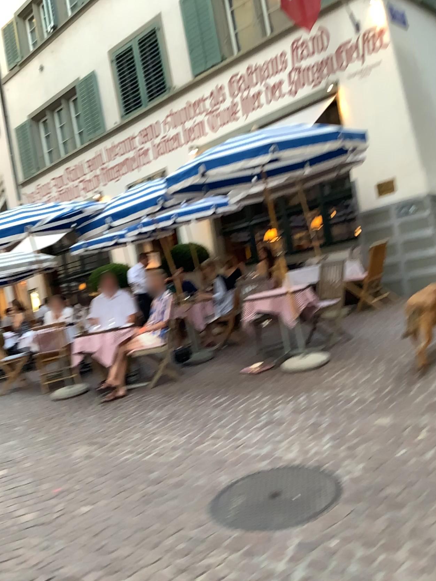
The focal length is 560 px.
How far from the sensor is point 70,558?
2794 mm

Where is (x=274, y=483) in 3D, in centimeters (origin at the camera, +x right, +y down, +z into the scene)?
(31, 107, 311)

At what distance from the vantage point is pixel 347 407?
4.11 metres

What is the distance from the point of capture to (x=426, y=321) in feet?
14.3

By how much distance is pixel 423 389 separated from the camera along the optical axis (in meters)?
4.06

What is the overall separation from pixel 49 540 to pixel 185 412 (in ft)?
6.47

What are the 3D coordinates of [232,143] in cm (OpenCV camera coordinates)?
(12, -127, 481)

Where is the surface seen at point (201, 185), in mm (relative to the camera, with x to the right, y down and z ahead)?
(-143, -888, 4701)

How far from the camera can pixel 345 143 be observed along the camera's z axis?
4.56m

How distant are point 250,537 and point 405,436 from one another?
1260mm

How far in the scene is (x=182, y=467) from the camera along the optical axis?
3641 mm

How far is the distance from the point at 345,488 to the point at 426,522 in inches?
20.5

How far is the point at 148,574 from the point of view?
8.15 ft

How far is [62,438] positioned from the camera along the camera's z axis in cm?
487

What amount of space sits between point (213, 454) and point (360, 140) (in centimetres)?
283

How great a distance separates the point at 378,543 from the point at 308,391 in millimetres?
2393

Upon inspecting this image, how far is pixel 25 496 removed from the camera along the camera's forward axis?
375cm
